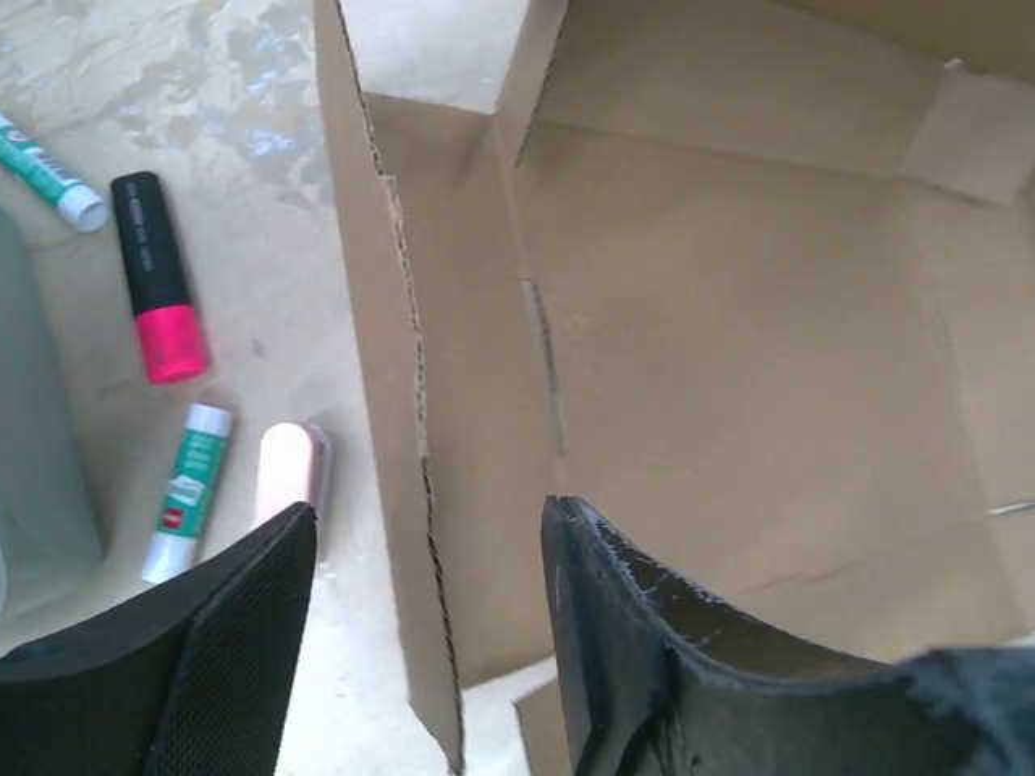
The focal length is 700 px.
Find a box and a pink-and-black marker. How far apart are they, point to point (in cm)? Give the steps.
Box: pixel (749, 282), depth ≈ 30.8 cm
Pink-and-black marker: pixel (159, 290), depth ≈ 32.8 cm
Difference across the image ≈ 27.1 cm
Depth difference = 32.8 - 30.8 = 2.0 cm
Distance = √(difference across the image² + depth difference²) = √(27.1² + 2.0²) = 27.2 cm
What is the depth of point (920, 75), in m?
0.323
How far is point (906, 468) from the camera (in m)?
0.343
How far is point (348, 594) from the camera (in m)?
0.327
